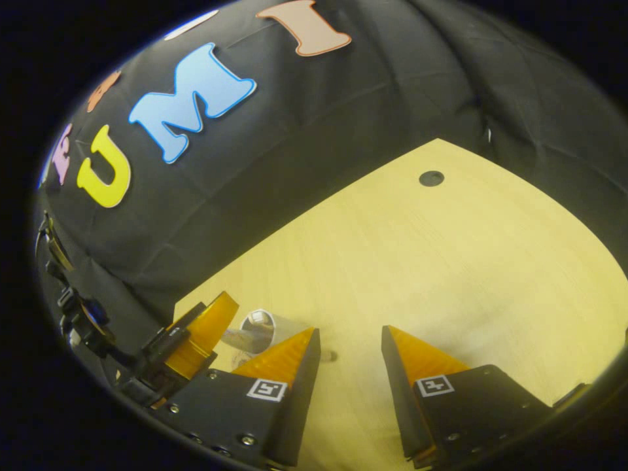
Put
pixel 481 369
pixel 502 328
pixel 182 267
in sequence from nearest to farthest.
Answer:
pixel 481 369, pixel 502 328, pixel 182 267

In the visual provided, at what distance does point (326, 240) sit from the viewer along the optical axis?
0.45 m

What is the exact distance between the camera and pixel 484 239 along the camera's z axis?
0.24 metres

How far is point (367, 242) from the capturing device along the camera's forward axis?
0.38 meters

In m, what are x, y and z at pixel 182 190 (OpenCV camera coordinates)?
(-0.411, -0.168, 0.565)

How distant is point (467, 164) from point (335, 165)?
0.35m

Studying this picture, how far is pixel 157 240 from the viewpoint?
66.6cm

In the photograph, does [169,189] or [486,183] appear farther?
[169,189]

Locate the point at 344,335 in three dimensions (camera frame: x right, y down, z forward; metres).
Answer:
(0.041, 0.162, 0.278)

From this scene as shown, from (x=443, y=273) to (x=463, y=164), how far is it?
0.960ft

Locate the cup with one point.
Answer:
[260, 325]

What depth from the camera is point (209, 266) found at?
780 mm

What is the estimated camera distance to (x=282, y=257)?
1.617 feet

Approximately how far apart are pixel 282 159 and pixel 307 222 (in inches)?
8.29

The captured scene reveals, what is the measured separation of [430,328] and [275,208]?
55.4 cm

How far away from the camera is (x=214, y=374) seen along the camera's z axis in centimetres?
7.1

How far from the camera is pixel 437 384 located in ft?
0.18

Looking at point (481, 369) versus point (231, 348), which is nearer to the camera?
point (481, 369)
